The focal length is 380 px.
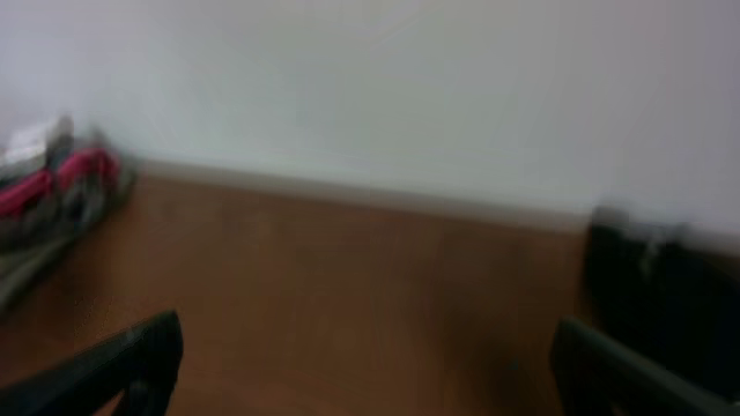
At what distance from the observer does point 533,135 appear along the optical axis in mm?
479

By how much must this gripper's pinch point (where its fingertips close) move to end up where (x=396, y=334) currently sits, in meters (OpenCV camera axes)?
(0.033, 0.108, 0.323)

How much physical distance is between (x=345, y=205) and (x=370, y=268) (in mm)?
128

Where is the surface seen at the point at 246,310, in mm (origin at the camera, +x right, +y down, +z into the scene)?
(-145, 126, 453)

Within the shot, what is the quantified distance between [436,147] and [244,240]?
302 millimetres

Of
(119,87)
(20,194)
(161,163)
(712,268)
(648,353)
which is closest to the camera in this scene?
(648,353)

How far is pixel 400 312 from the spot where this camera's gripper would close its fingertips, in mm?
355

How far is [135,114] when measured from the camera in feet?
2.075

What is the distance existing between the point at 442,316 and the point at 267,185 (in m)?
0.353

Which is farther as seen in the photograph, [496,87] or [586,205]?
[586,205]

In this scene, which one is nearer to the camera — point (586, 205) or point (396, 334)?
point (396, 334)

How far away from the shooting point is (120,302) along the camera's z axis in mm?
473

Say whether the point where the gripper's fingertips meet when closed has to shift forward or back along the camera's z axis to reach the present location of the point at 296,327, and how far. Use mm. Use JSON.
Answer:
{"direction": "forward", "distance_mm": 337}

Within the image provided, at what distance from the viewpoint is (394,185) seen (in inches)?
23.27

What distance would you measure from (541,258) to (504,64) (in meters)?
0.244

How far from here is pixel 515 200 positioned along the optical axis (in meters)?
0.551

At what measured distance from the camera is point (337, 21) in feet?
1.450

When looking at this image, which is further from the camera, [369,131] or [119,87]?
[119,87]

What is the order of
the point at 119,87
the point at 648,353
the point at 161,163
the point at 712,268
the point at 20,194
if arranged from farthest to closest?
1. the point at 161,163
2. the point at 119,87
3. the point at 20,194
4. the point at 712,268
5. the point at 648,353

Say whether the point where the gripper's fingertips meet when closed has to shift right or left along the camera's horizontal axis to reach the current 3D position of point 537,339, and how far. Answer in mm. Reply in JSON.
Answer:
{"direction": "right", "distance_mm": 184}

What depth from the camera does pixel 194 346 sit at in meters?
0.424

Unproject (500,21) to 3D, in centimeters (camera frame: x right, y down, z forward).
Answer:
(14.3, -19.8, 39.8)

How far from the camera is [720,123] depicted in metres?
0.412

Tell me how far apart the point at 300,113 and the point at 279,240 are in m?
0.186

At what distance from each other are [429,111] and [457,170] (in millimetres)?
102

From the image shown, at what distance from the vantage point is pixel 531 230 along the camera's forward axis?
0.510m

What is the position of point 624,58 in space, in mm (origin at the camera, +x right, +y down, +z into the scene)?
(273, -156, 392)
